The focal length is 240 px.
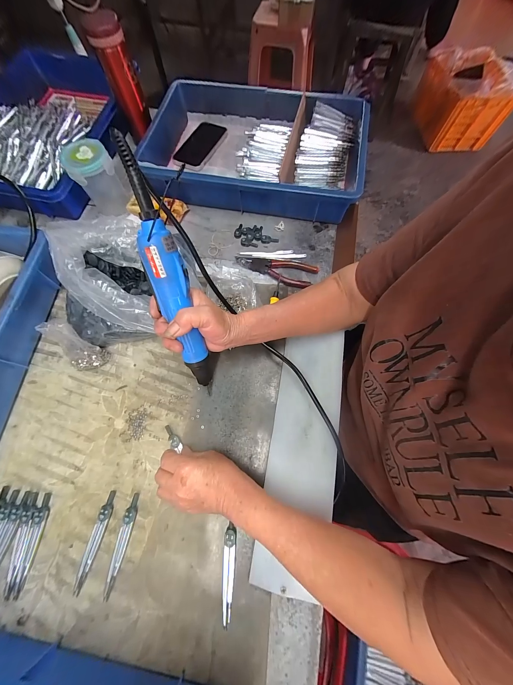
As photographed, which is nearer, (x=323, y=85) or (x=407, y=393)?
(x=407, y=393)

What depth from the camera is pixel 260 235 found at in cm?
46.0

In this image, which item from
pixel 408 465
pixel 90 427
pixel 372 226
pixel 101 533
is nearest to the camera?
pixel 408 465

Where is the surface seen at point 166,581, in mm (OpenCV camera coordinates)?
(-112, 297, 296)

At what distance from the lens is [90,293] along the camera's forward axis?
33.9cm

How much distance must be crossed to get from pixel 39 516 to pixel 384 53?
2033mm

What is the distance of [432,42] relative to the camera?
96.1 cm

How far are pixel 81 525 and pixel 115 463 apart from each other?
8.0cm

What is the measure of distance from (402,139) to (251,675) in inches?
73.70

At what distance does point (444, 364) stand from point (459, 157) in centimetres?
165.3

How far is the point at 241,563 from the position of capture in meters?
0.300

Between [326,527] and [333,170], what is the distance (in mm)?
595

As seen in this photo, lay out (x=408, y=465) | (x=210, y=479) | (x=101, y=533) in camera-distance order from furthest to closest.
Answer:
(x=101, y=533), (x=210, y=479), (x=408, y=465)

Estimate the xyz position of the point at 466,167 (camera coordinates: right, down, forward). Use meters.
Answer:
(1.074, -0.890, 1.212)

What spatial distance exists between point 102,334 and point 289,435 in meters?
0.327

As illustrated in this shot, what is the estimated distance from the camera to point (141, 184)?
213 mm

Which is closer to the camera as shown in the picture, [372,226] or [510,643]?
[510,643]

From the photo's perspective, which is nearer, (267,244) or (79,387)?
(79,387)

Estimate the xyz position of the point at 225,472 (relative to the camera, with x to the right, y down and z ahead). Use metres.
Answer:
(-0.037, 0.155, 0.284)

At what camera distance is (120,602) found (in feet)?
0.944

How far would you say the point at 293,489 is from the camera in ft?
1.026

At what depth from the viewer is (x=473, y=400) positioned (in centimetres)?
17.6

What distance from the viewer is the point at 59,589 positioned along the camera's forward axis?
0.960 feet
